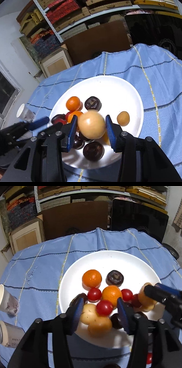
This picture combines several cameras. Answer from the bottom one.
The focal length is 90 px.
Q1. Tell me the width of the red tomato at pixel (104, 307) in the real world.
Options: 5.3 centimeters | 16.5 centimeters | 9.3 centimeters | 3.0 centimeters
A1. 3.0 centimeters

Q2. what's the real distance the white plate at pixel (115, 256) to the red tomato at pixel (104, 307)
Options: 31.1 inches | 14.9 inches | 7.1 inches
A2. 7.1 inches

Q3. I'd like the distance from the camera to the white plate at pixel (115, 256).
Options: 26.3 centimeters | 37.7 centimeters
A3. 26.3 centimeters

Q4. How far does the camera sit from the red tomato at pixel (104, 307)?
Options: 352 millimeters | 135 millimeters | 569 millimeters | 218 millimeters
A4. 135 millimeters

